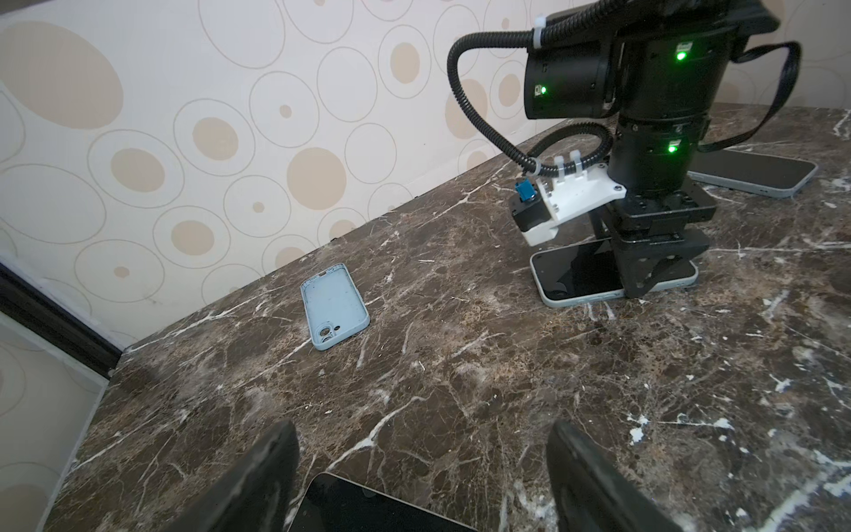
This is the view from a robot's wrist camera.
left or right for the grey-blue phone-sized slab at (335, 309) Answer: left
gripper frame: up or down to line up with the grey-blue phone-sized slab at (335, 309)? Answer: down
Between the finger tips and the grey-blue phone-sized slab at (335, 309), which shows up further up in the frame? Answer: the grey-blue phone-sized slab at (335, 309)
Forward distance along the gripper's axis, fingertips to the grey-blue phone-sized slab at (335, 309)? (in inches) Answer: 11.1 inches
